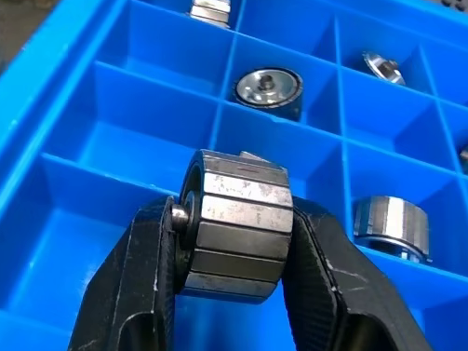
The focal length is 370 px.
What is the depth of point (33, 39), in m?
0.122
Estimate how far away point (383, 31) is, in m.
0.201
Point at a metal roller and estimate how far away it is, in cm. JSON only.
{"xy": [234, 215], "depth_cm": 8.0}
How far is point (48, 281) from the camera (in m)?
0.120
